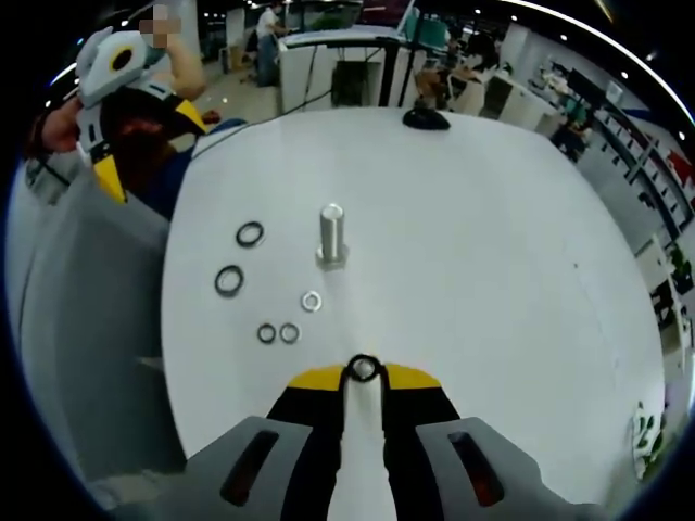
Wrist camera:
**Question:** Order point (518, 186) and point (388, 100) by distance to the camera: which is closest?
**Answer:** point (518, 186)

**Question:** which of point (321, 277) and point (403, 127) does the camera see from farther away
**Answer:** point (403, 127)

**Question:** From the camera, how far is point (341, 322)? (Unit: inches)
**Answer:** 7.8 inches

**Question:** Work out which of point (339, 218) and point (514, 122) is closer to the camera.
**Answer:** point (339, 218)

